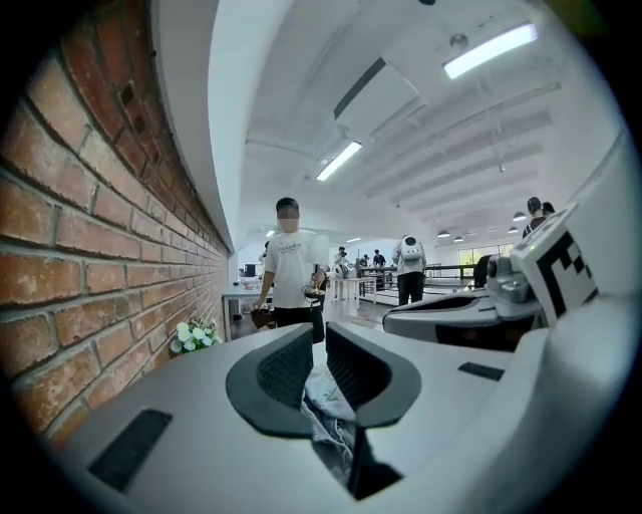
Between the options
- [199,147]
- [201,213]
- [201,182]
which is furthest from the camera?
[201,213]

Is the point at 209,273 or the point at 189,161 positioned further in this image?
the point at 209,273

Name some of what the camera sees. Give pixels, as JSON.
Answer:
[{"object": "denim", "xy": [326, 395]}]

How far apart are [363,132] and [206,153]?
2.03 meters

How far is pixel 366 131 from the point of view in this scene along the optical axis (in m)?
1.59

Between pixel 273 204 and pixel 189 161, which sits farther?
pixel 273 204

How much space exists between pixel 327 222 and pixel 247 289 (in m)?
2.59

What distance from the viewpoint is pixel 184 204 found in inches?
18.60

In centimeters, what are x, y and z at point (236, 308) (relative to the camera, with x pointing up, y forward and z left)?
(-109.8, 261.7, 159.4)

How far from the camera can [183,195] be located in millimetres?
448

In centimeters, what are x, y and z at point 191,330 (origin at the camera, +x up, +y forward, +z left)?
(-23.4, 33.9, 37.8)

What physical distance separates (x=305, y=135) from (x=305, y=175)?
964mm

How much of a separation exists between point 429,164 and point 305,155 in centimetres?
315.4

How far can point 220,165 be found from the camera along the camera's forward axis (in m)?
0.47

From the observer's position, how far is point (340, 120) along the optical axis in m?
1.44

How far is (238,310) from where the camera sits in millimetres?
2654

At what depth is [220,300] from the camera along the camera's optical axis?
152.4 cm

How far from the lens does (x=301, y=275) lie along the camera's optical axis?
109.2cm
